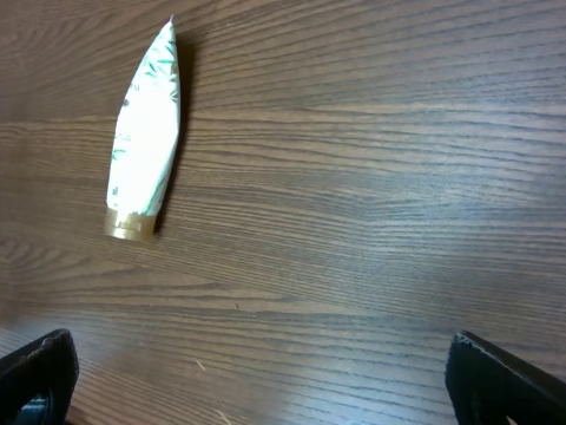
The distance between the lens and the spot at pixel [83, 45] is 44.2 centimeters.
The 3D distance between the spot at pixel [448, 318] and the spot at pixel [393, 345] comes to 4.6 centimeters.
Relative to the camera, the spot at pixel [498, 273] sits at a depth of 27.3 centimeters.
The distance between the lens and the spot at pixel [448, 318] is 28.4 centimeters.
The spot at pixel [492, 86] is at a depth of 27.5 centimeters.
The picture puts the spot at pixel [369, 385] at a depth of 30.6 centimeters.
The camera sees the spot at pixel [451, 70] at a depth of 28.6 centimeters.
